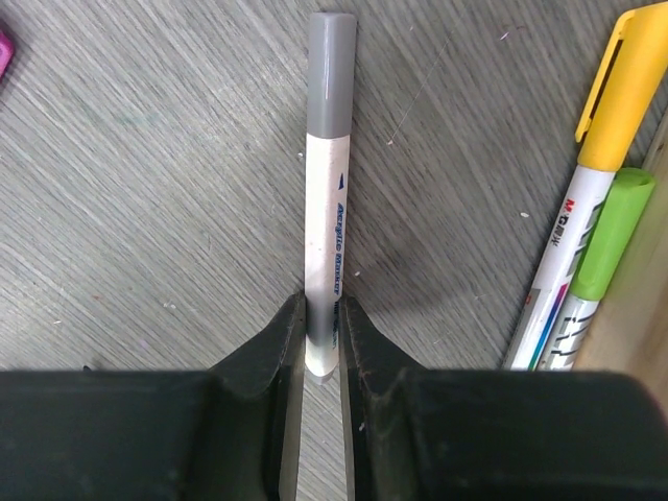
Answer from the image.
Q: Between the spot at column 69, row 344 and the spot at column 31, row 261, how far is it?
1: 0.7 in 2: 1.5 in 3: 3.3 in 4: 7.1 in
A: 2
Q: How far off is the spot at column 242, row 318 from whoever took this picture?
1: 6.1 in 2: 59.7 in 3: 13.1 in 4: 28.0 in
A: 1
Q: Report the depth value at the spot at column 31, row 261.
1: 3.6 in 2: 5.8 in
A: 2
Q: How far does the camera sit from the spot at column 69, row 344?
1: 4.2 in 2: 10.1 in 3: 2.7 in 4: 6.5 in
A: 4
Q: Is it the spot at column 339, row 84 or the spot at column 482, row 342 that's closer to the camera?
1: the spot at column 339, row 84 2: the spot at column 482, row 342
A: 1
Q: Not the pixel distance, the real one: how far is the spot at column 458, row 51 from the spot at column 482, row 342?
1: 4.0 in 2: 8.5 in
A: 1
